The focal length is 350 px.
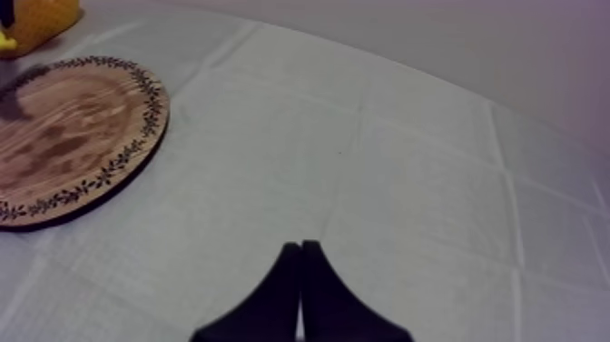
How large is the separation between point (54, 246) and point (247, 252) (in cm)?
17.5

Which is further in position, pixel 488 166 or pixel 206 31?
pixel 206 31

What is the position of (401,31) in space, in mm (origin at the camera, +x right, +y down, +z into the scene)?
(151, -246, 570)

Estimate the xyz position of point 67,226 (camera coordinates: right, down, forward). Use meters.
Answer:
(-0.219, 0.048, 0.254)

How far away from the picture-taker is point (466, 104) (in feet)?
1.83

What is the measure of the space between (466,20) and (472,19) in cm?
1.2

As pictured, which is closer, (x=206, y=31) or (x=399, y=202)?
(x=399, y=202)

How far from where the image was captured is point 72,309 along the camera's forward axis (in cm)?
21.0

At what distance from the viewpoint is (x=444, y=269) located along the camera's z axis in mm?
320

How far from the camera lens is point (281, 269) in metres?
0.09

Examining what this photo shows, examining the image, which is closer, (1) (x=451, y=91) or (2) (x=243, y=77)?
(2) (x=243, y=77)

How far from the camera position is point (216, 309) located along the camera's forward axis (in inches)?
9.69

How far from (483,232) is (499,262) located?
0.135ft

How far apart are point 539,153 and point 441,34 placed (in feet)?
0.88

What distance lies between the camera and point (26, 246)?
0.23 m

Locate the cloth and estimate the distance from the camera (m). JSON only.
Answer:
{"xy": [409, 182], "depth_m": 0.395}

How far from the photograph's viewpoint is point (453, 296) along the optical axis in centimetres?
30.0

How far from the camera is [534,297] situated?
311 mm
